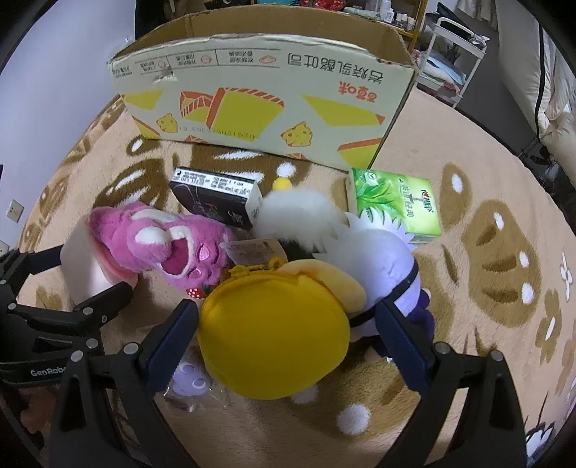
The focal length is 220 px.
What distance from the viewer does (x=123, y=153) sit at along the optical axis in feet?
0.661

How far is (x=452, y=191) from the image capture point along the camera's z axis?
0.610 feet

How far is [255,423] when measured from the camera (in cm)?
12.3

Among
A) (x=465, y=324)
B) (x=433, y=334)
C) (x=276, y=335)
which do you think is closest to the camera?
(x=276, y=335)

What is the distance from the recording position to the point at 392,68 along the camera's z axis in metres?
0.085

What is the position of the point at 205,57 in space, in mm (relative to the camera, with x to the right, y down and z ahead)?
(-52, -117, 100)

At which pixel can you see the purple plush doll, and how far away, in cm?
[382,266], 11.5 cm

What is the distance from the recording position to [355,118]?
5.12 inches

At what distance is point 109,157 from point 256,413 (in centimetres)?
31.9

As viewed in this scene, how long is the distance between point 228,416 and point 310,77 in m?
0.239

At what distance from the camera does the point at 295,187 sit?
7.17 inches

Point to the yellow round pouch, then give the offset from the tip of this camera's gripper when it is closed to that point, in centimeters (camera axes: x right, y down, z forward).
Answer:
(274, 338), offset (-0.7, 1.0, -3.2)

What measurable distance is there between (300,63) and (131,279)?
189 mm

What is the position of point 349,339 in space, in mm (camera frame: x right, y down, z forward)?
(33, 53, 105)

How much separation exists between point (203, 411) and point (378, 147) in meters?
0.244

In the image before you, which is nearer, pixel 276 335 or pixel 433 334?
pixel 276 335

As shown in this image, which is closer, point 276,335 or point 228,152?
point 276,335

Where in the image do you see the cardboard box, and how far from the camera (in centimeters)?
(266, 97), 13.0 centimeters

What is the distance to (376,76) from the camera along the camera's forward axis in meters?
0.094

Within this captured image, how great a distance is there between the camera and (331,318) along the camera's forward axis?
0.327 ft
